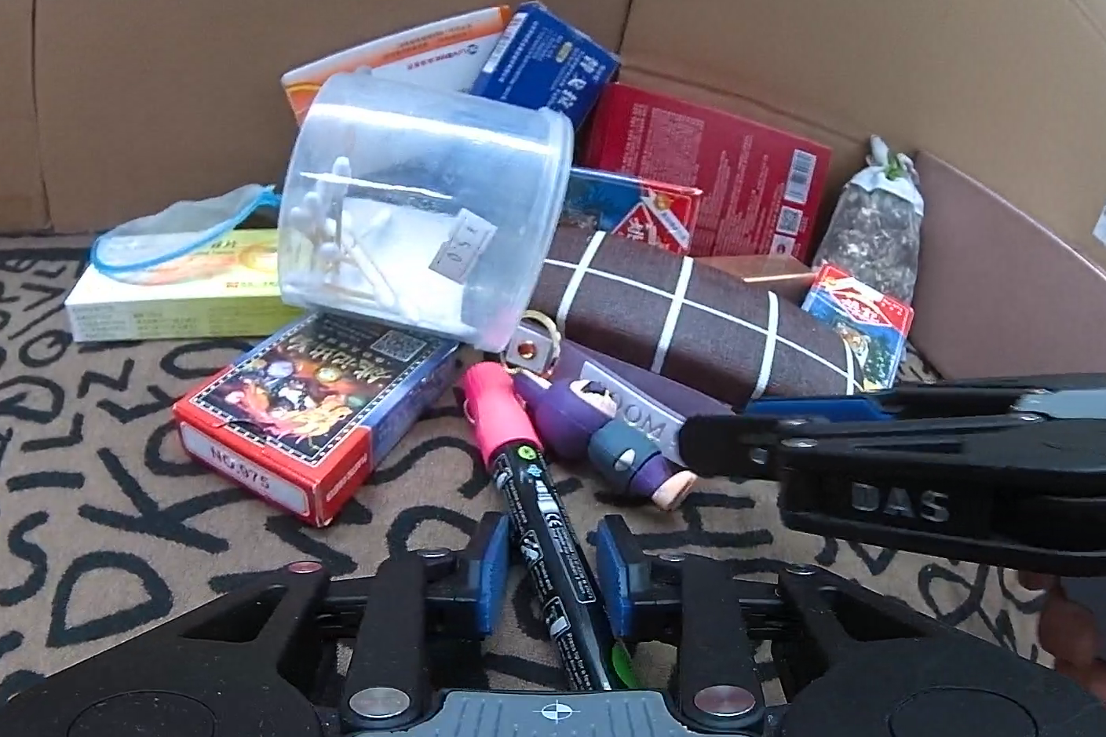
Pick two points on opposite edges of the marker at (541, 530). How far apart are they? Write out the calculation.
True span ~ 1.4 cm
Edges: (519, 539), (568, 520)
Span in pixels = sqrt((568 - 519)**2 + (539 - 520)**2) = 53 px
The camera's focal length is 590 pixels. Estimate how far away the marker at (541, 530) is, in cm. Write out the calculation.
Distance = focal length * true span / span in pixels = 590 * 1.4 / 53 = 15.6 cm
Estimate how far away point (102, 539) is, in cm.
13.0
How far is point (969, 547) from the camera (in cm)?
8.4
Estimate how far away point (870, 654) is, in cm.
6.4
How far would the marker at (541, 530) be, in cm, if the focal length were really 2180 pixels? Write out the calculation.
Distance = focal length * true span / span in pixels = 2180 * 1.4 / 53 = 57.6 cm
